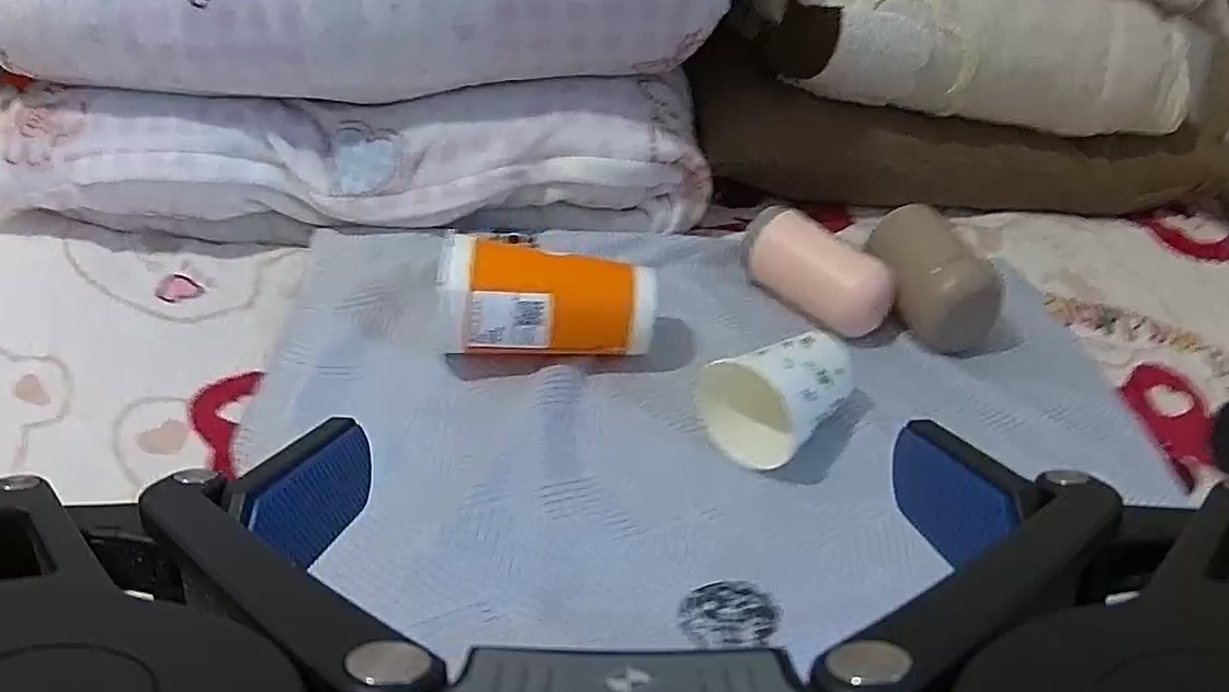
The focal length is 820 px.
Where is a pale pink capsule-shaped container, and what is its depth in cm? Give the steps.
Pixel: (819, 272)
Endpoints: (751, 234), (888, 317)
Apparent size = √((888 − 751)² + (317 − 234)²) = 160 px
Real size ≈ 11.7 cm
Depth = focal length × real size / apparent size = 820 × 11.7 / 160 = 60.0 cm
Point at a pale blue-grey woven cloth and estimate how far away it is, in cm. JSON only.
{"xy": [570, 502], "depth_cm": 42.4}
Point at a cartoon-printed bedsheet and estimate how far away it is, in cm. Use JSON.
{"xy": [11, 393], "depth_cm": 43.9}
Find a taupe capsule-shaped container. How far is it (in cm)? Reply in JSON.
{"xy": [934, 278], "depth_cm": 54.3}
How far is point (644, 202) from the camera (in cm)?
63.9
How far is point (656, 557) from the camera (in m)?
0.400
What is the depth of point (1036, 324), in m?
0.600
